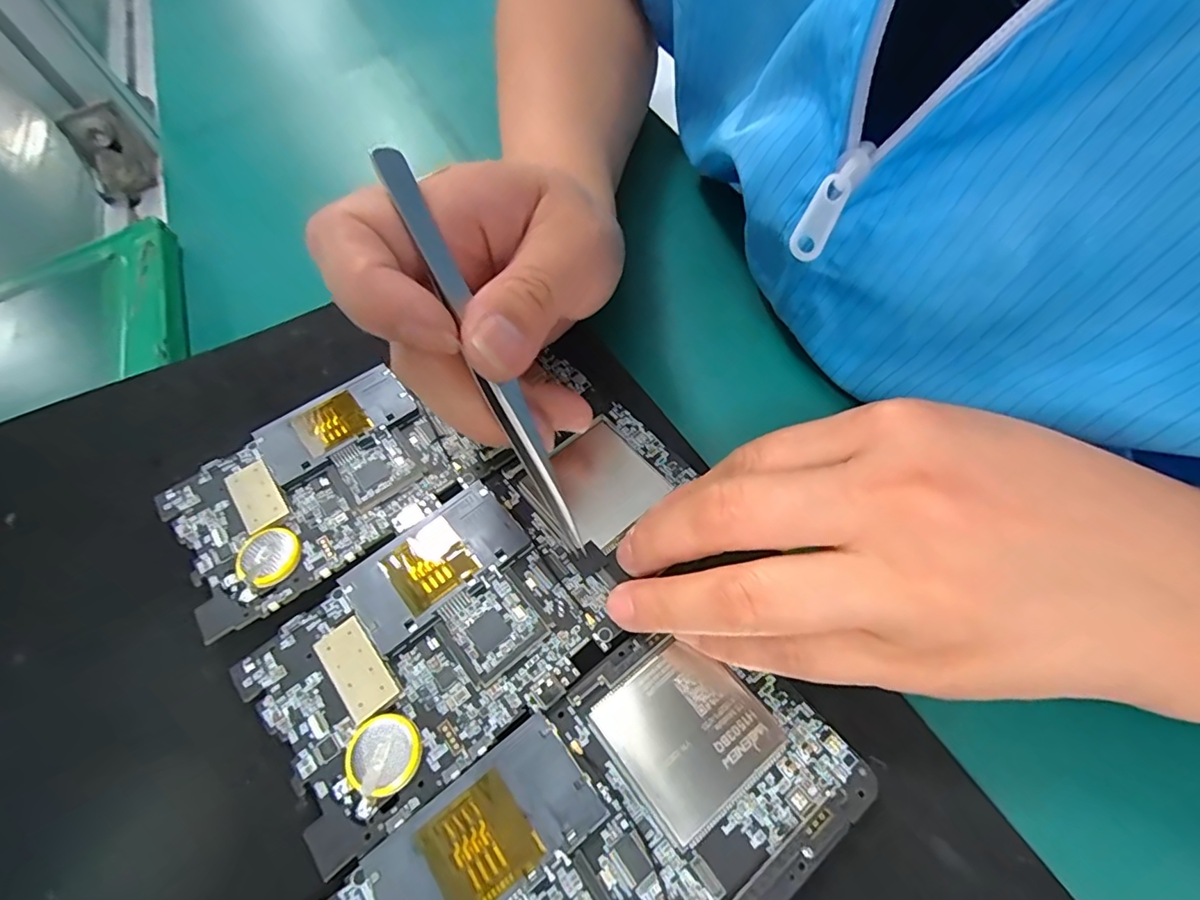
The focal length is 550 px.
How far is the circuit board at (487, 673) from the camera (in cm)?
18.2
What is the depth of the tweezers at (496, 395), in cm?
15.9
